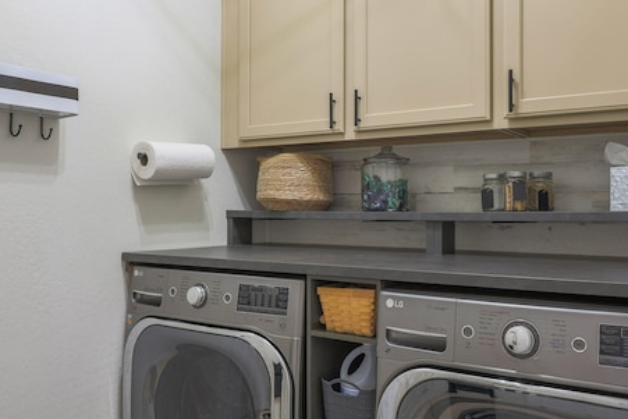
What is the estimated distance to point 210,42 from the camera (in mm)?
2344

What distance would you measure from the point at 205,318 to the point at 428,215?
32.8 inches

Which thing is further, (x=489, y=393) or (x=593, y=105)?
(x=593, y=105)

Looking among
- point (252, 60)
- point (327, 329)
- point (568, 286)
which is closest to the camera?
point (568, 286)

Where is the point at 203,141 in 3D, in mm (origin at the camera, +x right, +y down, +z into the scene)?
(-453, -281, 2305)

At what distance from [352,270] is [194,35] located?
127 cm

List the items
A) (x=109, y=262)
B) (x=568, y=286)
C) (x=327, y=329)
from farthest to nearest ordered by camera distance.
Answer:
(x=109, y=262), (x=327, y=329), (x=568, y=286)

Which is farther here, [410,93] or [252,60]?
[252,60]

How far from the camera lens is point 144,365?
1.91 metres

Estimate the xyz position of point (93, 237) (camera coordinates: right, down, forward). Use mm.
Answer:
(-738, 93, 1882)

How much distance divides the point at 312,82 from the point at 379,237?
696 mm

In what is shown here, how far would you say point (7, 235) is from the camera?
1639 mm

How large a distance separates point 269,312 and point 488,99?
0.96 metres

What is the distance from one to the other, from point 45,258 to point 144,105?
66 centimetres

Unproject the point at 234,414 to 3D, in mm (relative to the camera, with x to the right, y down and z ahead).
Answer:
(-245, 631, 1745)

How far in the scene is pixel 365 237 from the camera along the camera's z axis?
2397mm

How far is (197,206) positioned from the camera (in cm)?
228

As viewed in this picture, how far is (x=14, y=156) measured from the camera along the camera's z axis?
1662 millimetres

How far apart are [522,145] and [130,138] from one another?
56.0 inches

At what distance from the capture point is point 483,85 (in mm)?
1796

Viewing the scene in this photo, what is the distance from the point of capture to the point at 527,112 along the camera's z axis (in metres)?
1.73

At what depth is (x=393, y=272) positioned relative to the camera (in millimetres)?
1489

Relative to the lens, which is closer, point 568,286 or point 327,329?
point 568,286
